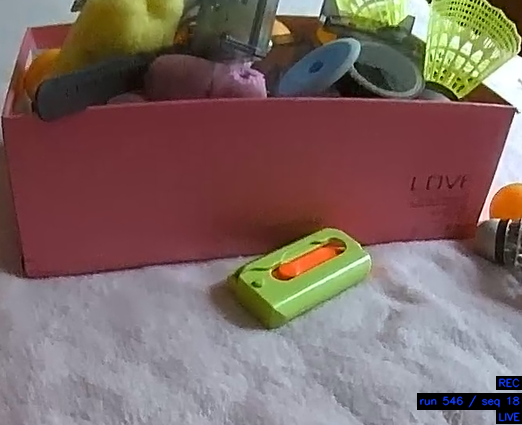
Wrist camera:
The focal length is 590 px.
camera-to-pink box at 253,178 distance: 12 inches
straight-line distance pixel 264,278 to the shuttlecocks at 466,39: 7 inches
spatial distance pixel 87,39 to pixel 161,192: 3 inches
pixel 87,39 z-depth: 11 inches
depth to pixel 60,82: 9 inches
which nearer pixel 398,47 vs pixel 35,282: Pixel 35,282
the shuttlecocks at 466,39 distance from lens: 13 inches
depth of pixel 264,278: 11 inches
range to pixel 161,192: 11 inches
